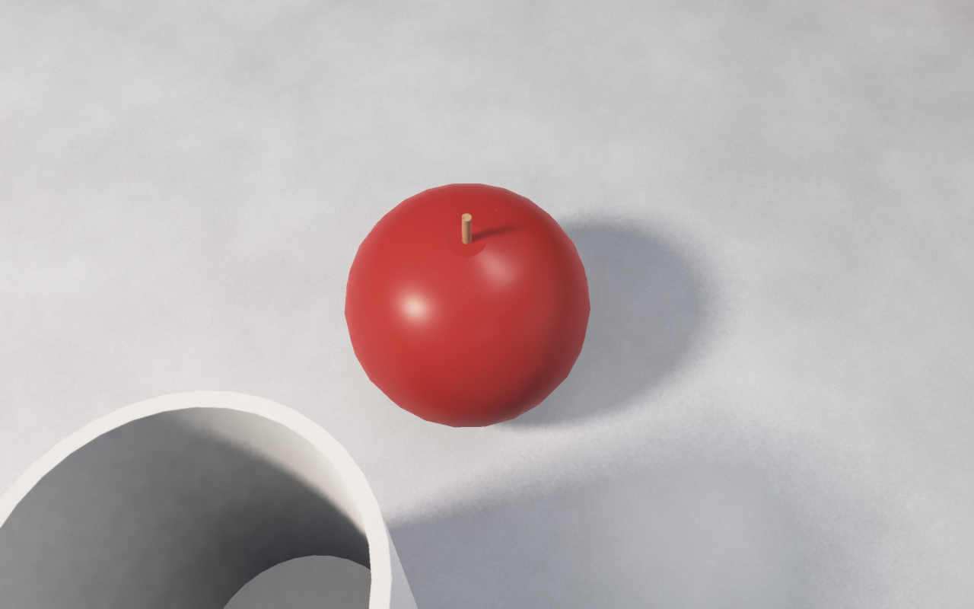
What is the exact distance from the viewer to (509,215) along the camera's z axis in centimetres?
21.3

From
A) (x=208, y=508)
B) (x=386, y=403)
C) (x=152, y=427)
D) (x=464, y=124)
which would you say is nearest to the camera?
(x=152, y=427)

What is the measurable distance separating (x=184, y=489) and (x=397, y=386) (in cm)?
6.8

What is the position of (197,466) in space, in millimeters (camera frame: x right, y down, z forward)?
(-57, 32, 152)

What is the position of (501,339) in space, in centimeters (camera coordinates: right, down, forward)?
(0.4, 0.9, 20.1)

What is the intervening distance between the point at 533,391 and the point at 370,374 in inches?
1.86

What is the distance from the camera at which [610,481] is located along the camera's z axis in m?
0.242

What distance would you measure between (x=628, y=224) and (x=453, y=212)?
10.3 cm

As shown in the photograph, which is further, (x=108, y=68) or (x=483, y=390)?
(x=108, y=68)

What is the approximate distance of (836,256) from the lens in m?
0.287

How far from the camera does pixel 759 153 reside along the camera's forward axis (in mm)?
312

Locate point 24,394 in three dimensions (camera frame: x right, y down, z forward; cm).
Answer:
(-15.2, 3.0, 25.4)

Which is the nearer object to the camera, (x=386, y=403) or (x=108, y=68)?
(x=386, y=403)

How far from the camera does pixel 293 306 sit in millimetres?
273

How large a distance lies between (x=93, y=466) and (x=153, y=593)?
58 millimetres

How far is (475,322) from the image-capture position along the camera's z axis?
0.199m

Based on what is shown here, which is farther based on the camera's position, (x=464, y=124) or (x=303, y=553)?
(x=464, y=124)

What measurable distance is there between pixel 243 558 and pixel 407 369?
6.7 centimetres

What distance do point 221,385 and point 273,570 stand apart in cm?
6.6

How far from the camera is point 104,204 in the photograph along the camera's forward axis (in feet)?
0.965

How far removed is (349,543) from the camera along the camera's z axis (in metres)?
0.201

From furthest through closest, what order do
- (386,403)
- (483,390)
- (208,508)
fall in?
(386,403), (483,390), (208,508)

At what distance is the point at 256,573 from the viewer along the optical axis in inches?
8.69
